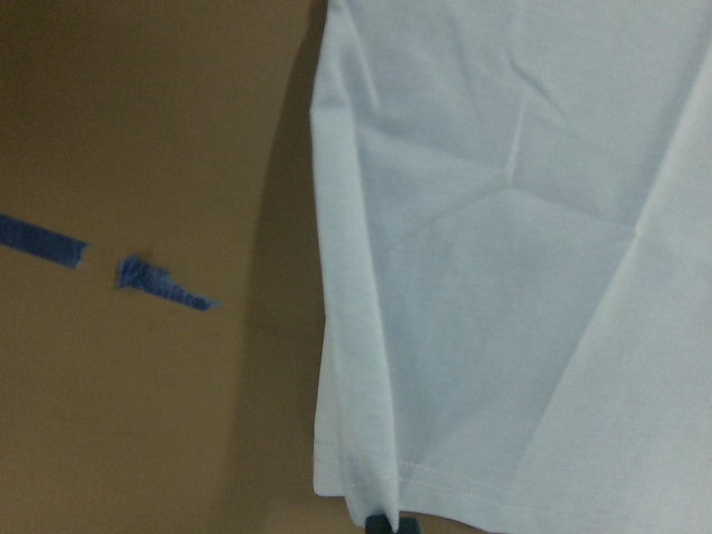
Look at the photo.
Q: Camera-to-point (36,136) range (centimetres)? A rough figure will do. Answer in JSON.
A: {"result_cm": 17}
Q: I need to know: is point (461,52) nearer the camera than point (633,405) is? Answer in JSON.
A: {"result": true}
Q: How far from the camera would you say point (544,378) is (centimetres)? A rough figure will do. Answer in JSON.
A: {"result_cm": 22}
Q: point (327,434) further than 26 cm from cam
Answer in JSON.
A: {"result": false}
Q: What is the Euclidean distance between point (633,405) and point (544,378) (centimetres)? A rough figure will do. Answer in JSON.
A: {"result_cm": 5}
